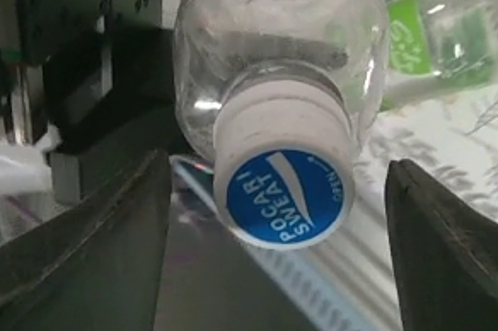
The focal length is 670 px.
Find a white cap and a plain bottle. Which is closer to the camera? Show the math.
White cap: at (283, 171), depth ≈ 13.4 cm
Plain bottle: at (278, 52), depth ≈ 16.5 cm
Compare the depths: 13.4 < 16.5
Answer: white cap
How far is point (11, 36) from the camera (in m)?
0.18
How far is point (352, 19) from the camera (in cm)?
16.8
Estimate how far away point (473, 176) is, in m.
0.39
